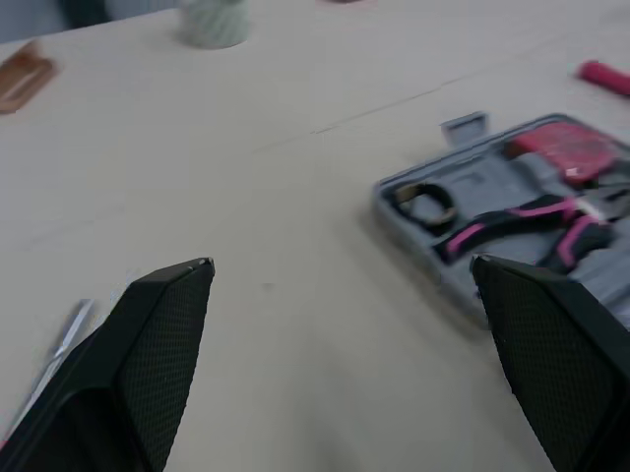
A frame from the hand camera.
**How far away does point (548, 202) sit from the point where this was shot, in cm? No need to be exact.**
24 cm.

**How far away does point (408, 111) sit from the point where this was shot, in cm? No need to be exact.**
36 cm.

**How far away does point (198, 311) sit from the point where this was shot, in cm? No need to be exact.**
9 cm.

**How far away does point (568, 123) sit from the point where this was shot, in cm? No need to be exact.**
30 cm.

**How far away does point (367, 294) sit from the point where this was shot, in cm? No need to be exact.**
22 cm.

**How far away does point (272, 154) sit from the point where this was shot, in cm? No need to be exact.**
32 cm.

